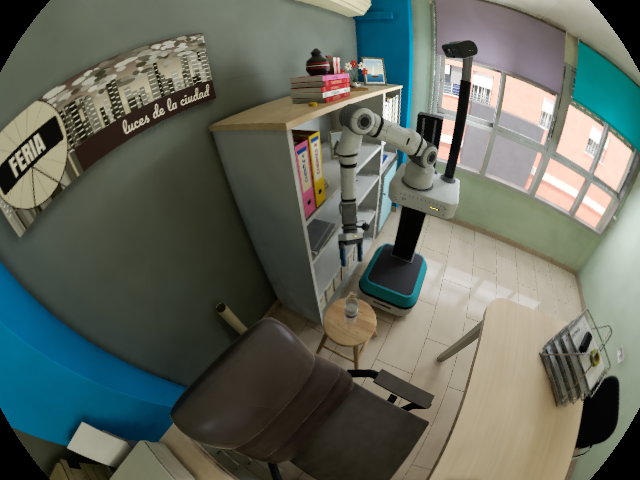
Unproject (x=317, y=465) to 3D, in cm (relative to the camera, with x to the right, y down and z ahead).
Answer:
(-1.0, 92.7, 55.0)

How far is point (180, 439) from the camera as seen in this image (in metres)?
0.45

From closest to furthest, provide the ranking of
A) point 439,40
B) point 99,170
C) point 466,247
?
point 99,170
point 439,40
point 466,247

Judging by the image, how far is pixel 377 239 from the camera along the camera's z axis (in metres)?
2.12

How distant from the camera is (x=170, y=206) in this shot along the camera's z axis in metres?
0.71

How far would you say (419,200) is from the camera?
0.91 meters

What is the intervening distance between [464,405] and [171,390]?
135.7 cm

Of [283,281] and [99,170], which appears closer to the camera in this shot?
[99,170]

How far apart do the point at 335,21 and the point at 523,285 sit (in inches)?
113.14

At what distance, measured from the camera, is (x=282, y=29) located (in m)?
0.75

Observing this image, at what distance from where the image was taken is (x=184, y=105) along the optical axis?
0.57 meters

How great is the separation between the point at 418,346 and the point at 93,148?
200.0cm

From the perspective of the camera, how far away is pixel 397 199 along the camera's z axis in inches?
38.33

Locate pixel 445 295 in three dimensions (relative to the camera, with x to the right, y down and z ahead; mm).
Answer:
(1064, 471, 1595)

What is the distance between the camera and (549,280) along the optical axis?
4.699 feet

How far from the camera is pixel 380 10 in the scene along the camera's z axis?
101.0cm

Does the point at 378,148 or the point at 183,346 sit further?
the point at 378,148

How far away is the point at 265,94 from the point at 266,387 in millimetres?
1165

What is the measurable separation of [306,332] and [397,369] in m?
0.72

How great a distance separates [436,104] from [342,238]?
1673 mm

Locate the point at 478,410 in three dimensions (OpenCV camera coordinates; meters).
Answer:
(0.574, 0.618, 0.462)

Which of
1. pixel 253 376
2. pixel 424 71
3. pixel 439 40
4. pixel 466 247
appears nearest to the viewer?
pixel 253 376

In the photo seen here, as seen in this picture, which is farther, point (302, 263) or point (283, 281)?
point (283, 281)
